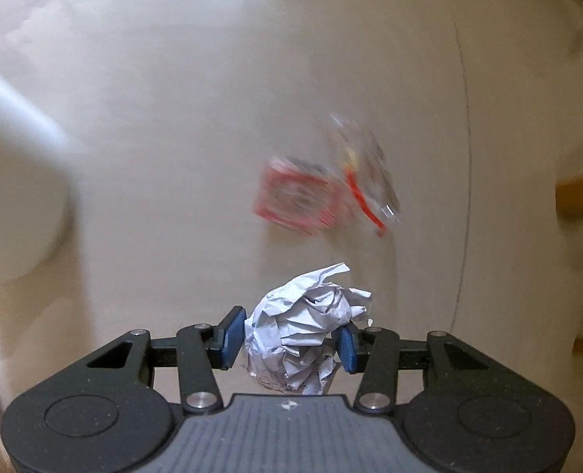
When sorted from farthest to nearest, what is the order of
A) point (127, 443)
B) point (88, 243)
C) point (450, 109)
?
point (450, 109)
point (88, 243)
point (127, 443)

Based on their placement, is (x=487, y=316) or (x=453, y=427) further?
(x=487, y=316)

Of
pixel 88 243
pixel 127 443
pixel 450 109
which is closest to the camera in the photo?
pixel 127 443

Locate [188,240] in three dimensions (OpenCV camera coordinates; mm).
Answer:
(-87, 3, 233)

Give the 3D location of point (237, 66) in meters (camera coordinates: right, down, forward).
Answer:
(-0.054, -0.171, 0.249)

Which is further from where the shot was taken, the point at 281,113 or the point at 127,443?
the point at 281,113

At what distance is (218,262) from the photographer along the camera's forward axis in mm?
234

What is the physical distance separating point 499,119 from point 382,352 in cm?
36.3

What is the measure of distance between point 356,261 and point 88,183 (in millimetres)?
266

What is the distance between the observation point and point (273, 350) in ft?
0.36

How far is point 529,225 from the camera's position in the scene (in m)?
0.27

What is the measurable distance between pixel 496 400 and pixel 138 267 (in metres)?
0.26

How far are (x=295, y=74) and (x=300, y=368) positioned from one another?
0.849 feet

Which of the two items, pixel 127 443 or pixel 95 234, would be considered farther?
pixel 95 234

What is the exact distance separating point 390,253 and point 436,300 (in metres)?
0.07

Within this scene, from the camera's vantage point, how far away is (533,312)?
260mm

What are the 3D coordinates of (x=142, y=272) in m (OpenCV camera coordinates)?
(-0.130, 0.030, 0.227)

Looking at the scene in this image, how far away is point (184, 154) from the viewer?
0.782 feet

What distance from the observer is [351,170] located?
25.0 centimetres

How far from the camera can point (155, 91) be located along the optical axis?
9.46 inches

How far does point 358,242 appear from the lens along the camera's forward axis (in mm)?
243

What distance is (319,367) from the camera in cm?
11.6

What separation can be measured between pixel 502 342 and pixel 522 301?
56 millimetres
